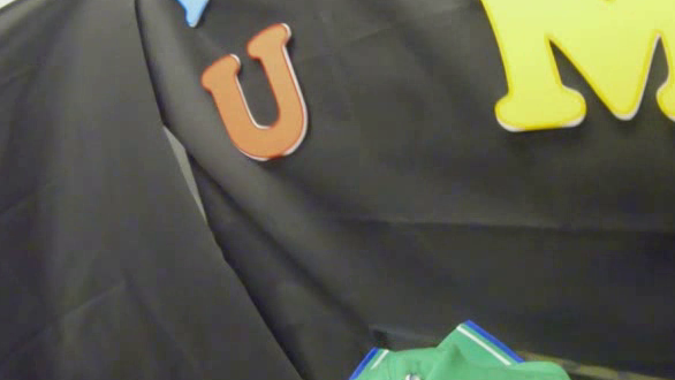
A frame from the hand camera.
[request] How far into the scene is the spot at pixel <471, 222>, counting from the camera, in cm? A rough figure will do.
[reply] The camera is 58 cm from the spot at pixel <471, 222>.
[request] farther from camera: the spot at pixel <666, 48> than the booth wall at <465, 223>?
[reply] No.
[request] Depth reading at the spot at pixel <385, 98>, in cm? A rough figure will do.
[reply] 59 cm, roughly.
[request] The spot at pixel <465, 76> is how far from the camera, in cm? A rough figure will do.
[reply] The depth is 48 cm.
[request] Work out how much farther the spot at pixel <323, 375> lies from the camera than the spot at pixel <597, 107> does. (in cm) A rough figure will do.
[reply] 72 cm more distance.
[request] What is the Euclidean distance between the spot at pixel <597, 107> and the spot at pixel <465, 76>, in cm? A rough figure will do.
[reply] 18 cm
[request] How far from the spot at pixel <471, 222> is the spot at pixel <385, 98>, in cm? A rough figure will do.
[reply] The distance is about 27 cm.
